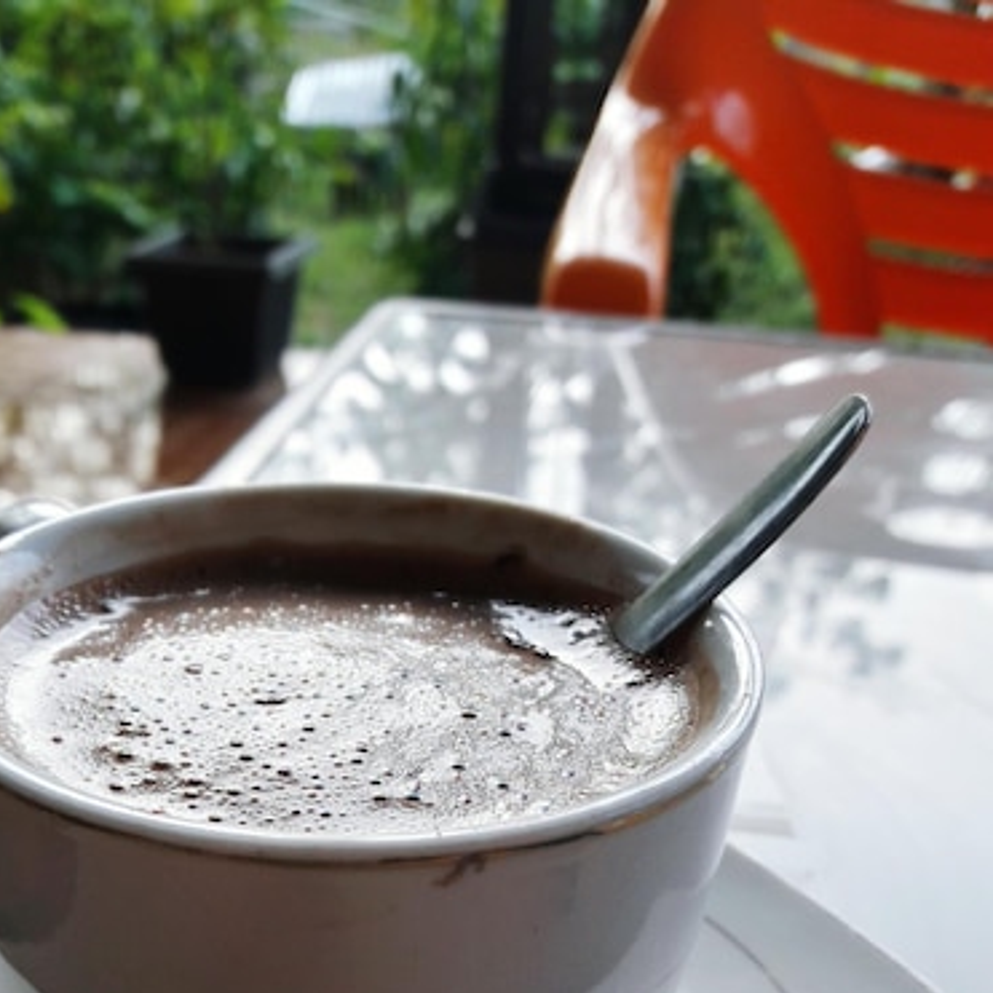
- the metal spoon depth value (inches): 10.1
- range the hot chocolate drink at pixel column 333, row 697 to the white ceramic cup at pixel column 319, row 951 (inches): 1.5
